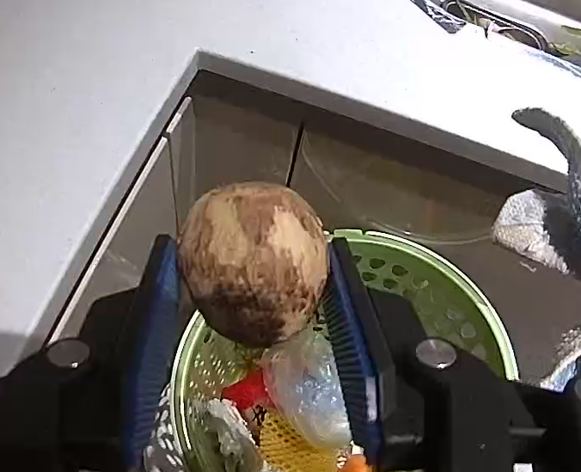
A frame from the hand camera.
the spot at pixel <112, 456> depth from viewpoint:
7.1 cm
the spot at pixel <523, 297> depth from viewpoint:
47.0 cm
the spot at pixel <350, 24> camera range:
32.5 cm
the spot at pixel <131, 303> range from camera:
10.1 cm
the spot at pixel <155, 74> observed depth:
28.9 cm
deeper of the spot at pixel <333, 261> and the spot at pixel <67, 382>:
The spot at pixel <333, 261>
